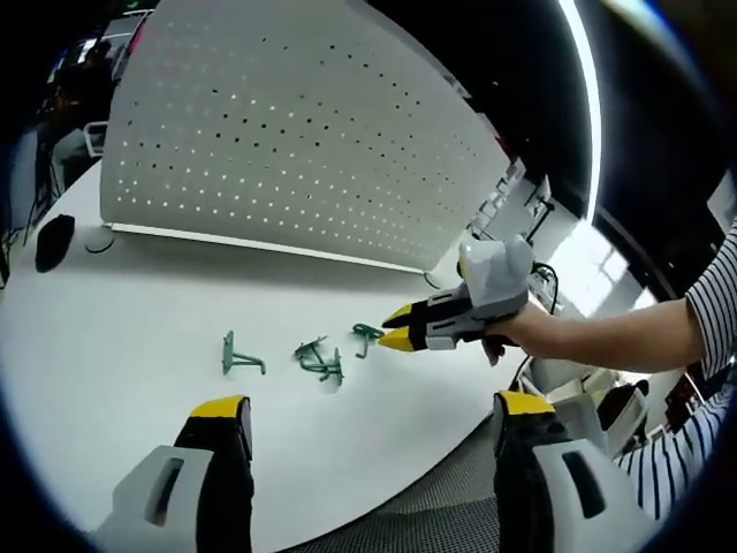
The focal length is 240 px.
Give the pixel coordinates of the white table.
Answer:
(127,323)

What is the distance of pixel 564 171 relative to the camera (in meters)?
2.927

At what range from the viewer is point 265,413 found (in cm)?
18.1

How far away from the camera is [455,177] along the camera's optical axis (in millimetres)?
432

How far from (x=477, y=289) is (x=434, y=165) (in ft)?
0.908

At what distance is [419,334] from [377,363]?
0.073 metres

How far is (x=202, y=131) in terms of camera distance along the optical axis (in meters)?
0.193

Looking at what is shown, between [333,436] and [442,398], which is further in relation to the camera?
[442,398]

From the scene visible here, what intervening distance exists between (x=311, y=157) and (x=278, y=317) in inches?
8.40

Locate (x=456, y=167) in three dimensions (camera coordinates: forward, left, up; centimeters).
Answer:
(41.3, -16.7, 22.4)

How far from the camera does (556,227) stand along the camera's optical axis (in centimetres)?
388.0

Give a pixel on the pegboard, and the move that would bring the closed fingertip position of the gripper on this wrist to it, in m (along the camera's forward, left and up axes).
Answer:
(289, 137), offset (0.132, 0.099, 0.235)

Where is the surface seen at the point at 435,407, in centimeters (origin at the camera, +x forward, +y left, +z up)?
(29.1, -8.8, -16.6)

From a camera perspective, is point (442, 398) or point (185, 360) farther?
point (442, 398)

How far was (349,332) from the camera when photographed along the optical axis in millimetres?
322

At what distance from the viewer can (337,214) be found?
1.251 feet

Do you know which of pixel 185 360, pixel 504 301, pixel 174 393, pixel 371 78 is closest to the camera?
pixel 174 393

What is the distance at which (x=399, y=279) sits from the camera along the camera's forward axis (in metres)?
0.525

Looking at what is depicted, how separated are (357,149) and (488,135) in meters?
0.286
